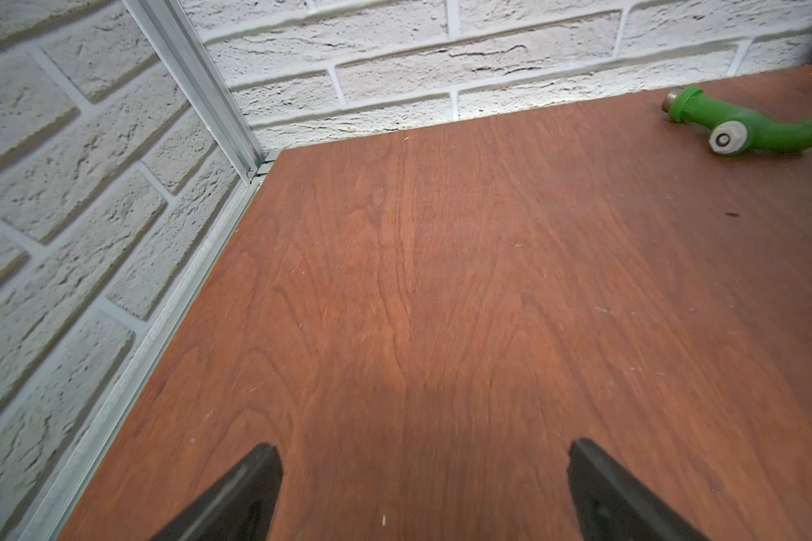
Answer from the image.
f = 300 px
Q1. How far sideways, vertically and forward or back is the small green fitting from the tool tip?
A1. 24.3 centimetres right, 7.9 centimetres up, 19.3 centimetres forward

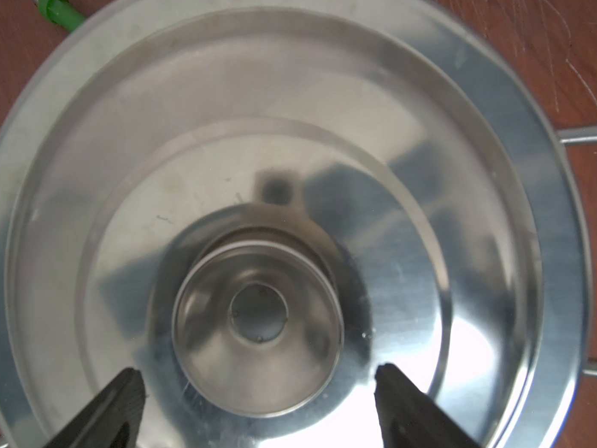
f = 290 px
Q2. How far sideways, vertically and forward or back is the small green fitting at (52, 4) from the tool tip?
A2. 19.8 centimetres left, 12.9 centimetres up, 26.5 centimetres forward

